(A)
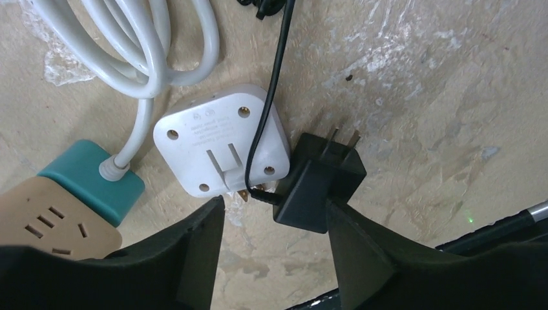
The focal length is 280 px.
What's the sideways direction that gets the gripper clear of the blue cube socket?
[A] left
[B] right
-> B
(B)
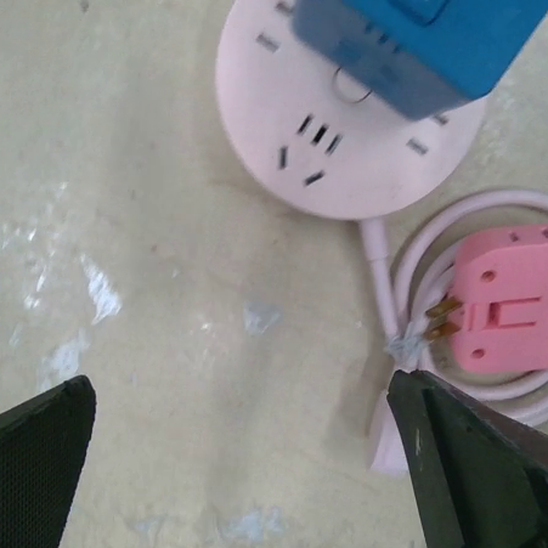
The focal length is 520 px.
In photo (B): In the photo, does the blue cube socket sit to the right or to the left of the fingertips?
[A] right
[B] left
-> A
